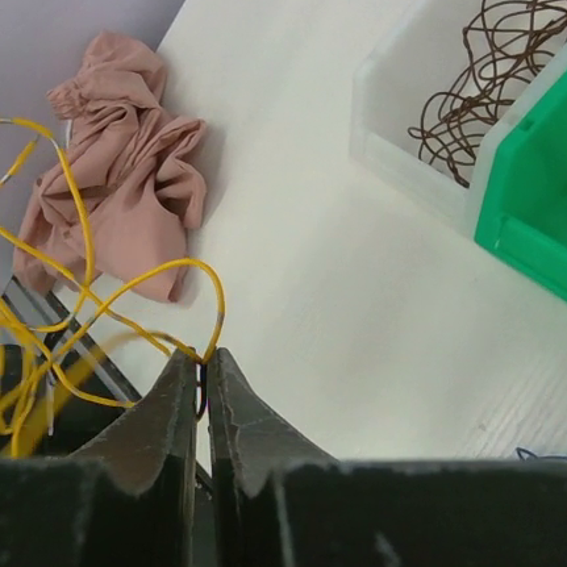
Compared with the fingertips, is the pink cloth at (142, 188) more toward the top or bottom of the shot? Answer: The pink cloth at (142, 188) is nearer the top of the shot than the fingertips.
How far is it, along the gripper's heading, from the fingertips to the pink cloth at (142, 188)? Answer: 362 millimeters more.
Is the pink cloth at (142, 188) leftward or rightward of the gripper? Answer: From what I can see, left.
